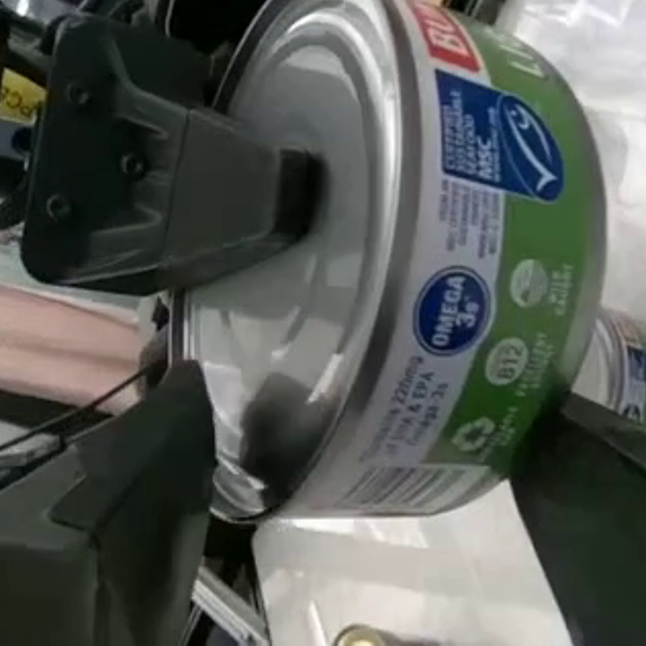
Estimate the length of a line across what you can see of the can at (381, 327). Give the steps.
Real span ≈ 7.0 cm
Edge pixels: (344, 513), (445, 12)
Span in the image = √((445 − 344)² + (513 − 12)²) = 511 px
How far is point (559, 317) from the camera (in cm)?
8.4
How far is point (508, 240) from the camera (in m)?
0.080
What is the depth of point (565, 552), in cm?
8.9
